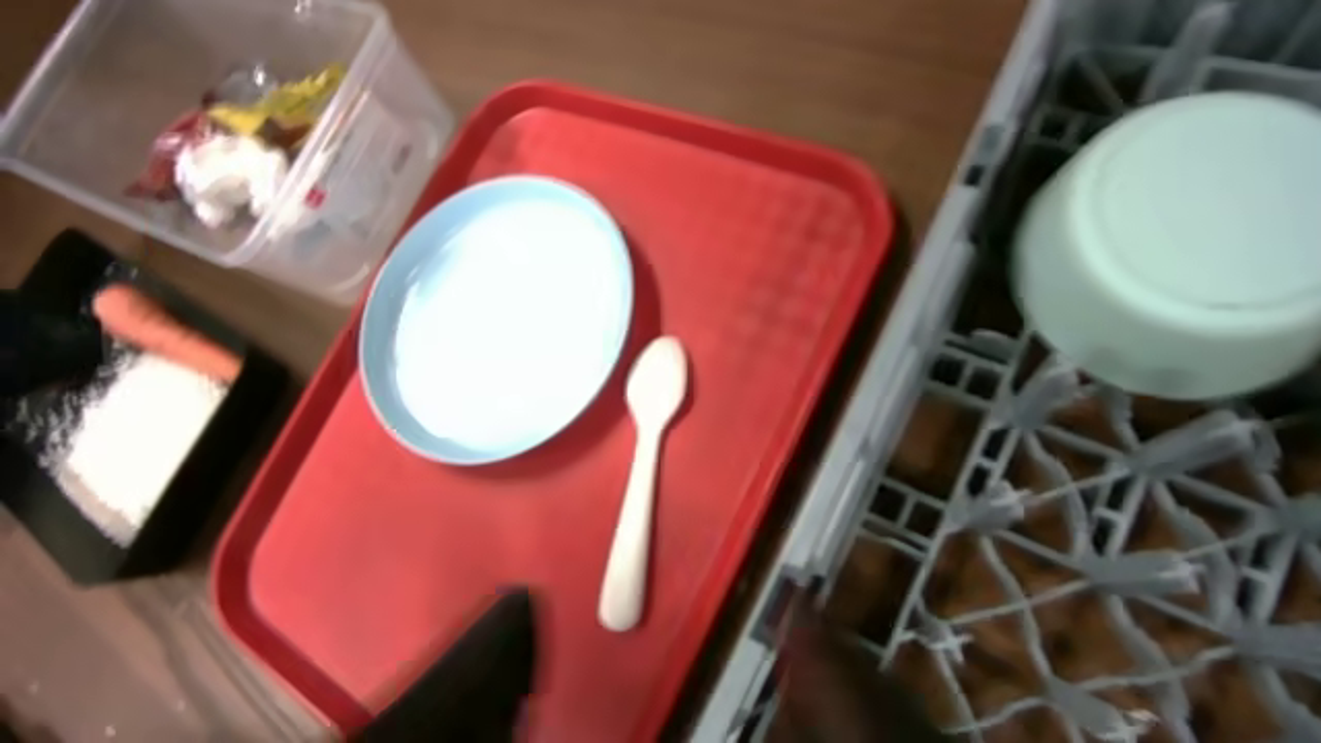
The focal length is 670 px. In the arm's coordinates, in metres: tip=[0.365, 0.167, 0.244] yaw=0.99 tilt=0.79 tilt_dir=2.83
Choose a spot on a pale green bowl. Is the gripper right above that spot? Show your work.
Pale green bowl: pixel (1187, 236)
Where the gripper would land: (791, 603)
Gap right in the picture ≈ 0.153 m
Gap up in the picture ≈ 0.123 m
Picture right, in the arm's axes = (cos(yaw), sin(yaw)) = (cos(0.99), sin(0.99)) = (0.549, 0.836)
Picture up, in the arm's axes = (-sin(yaw), cos(yaw)) = (-0.836, 0.549)
Move = gap right × picture right + gap up × picture up = 0.153 × (0.549, 0.836) + 0.123 × (-0.836, 0.549) = (-0.019, 0.195) m
Target = tip + move = (0.365, 0.167) + (-0.019, 0.195) = (0.346, 0.362) m
Distance to move = √((-0.019)² + 0.195²) = 0.196 m
Lined up (within 0.02 m)? 0.196 ≥ 0.02, so no
